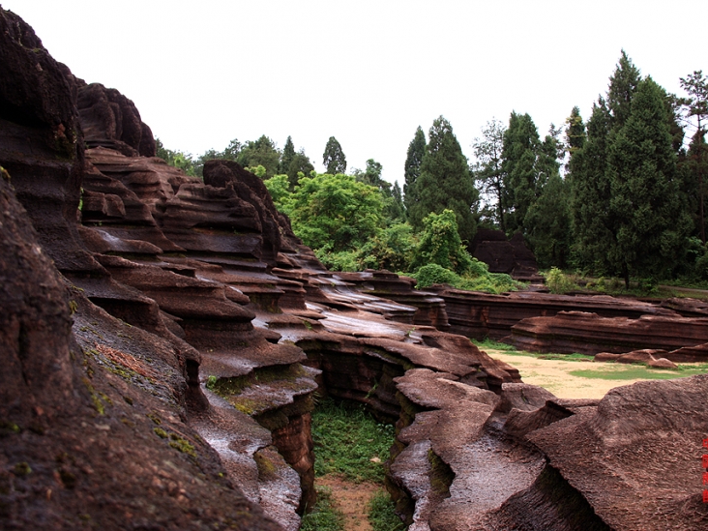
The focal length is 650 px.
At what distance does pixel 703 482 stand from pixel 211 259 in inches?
294

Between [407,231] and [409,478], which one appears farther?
[407,231]

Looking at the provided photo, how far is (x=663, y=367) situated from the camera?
39.8 ft

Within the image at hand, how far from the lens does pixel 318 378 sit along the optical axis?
8106mm

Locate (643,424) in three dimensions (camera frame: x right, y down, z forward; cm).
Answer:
(143, 78, 321)

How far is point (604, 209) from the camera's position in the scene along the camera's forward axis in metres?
25.8

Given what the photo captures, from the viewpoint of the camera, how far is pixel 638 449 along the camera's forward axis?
3.10 metres

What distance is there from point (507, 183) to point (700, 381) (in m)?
38.8

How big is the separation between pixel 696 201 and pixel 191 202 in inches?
1003

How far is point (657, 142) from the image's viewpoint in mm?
24163

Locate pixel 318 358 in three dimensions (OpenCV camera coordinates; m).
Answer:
(-0.46, 1.20, 8.38)

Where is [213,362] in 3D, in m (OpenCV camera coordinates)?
(-1.13, 0.78, 5.21)

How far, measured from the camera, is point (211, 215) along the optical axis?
9531 mm

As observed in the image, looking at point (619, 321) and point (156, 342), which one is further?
point (619, 321)

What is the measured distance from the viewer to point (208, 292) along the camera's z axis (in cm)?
595

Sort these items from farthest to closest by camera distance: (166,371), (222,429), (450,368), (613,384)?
1. (613,384)
2. (450,368)
3. (222,429)
4. (166,371)

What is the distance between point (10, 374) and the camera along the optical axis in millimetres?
1279

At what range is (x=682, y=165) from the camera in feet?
85.0

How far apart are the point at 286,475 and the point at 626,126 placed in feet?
78.1

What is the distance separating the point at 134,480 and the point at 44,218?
3401 mm

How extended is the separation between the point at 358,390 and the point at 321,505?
325cm

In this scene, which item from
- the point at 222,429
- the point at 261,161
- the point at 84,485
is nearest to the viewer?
the point at 84,485

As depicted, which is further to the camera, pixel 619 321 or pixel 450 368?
pixel 619 321
